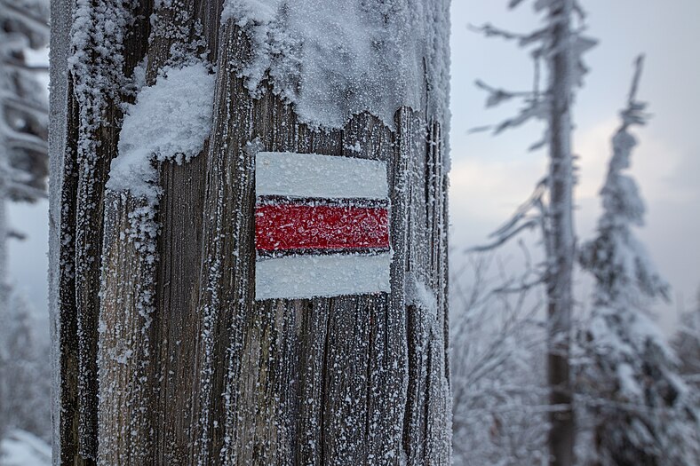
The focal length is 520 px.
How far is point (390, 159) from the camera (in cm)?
40.7
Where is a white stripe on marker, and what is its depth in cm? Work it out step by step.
Location: (319, 177)
Opposite edges: (255, 171), (386, 182)
Apparent span = √((386 − 255)² + (182 − 171)²) = 131 px
Actual span ≈ 9.6 cm
Depth = focal length × actual span ÷ apparent span = 520 × 9.6 ÷ 131 = 38.1 cm
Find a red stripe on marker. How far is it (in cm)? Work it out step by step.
Location: (321, 227)
Opposite edges: (255, 227), (388, 227)
Apparent span = 388 − 255 = 133 px
Actual span ≈ 9.7 cm
Depth = focal length × actual span ÷ apparent span = 520 × 9.7 ÷ 133 = 37.9 cm
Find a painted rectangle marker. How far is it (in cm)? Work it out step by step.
Location: (321, 226)
Opposite edges: (308, 154), (331, 296)
Apparent span = √((331 − 308)² + (296 − 154)²) = 144 px
Actual span ≈ 10.5 cm
Depth = focal length × actual span ÷ apparent span = 520 × 10.5 ÷ 144 = 37.9 cm
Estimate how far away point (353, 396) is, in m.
0.390
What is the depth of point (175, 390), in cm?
39.4
